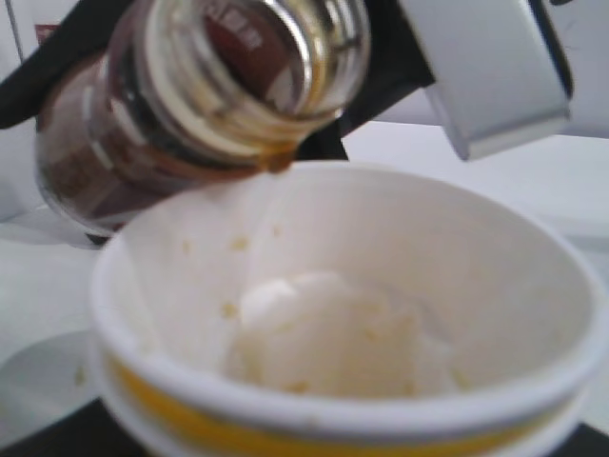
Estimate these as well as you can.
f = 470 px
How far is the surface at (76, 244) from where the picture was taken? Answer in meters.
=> 0.353
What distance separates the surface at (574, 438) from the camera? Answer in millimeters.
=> 66
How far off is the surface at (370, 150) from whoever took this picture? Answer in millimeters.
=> 519
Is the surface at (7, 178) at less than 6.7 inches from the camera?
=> no
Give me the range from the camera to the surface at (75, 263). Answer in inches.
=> 12.8
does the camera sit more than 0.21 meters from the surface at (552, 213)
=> yes
